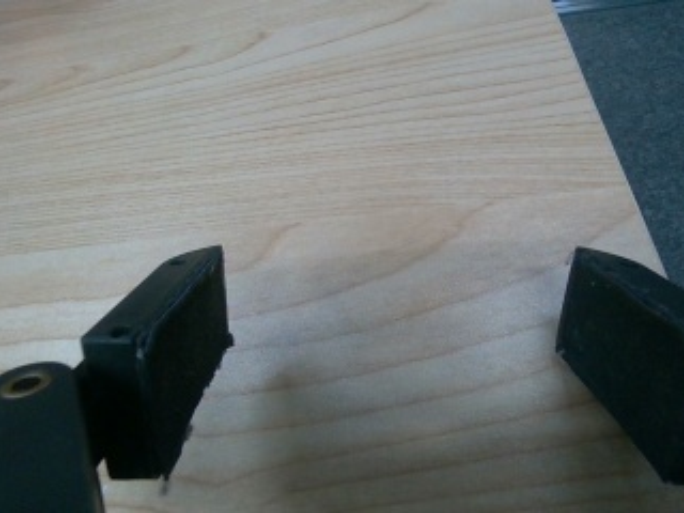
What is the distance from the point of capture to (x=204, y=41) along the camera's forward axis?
0.193 m

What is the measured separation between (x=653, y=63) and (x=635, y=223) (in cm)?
117.7

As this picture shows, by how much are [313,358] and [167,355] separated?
0.047 meters

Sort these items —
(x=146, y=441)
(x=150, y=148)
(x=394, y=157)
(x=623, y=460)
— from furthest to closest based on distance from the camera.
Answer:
(x=150, y=148) > (x=394, y=157) > (x=623, y=460) > (x=146, y=441)

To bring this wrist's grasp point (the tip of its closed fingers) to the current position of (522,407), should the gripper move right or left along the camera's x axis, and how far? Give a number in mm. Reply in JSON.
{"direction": "right", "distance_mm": 28}

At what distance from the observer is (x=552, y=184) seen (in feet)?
0.413

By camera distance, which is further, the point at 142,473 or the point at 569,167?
the point at 569,167

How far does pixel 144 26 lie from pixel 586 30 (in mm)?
1217

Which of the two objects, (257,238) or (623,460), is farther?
(257,238)

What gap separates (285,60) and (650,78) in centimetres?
112.6

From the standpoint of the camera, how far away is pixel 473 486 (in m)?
0.092

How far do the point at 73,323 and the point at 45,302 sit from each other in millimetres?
14

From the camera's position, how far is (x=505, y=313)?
0.360ft

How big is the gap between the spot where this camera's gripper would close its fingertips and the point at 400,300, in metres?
0.008

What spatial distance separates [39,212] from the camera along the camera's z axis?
0.158 metres

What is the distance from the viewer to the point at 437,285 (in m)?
0.117

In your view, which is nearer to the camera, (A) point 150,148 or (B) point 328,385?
(B) point 328,385

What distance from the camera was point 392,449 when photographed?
99 mm

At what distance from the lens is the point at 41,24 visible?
0.228 meters

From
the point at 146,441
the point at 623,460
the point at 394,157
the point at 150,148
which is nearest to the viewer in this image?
the point at 146,441

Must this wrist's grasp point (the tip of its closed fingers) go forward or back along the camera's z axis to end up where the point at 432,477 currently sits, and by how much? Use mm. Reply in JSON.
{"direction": "back", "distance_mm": 18}

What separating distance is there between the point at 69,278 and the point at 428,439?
0.371 ft

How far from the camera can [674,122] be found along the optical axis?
3.050 ft

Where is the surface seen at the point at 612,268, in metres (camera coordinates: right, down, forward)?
(0.046, 0.002, 0.078)

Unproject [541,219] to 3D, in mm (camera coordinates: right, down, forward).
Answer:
(52, -10, 121)

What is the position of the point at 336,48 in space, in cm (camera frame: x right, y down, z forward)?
(-0.2, -7.9, 17.5)

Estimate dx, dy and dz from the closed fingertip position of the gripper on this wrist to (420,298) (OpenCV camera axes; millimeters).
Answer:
(9, 4, 4)
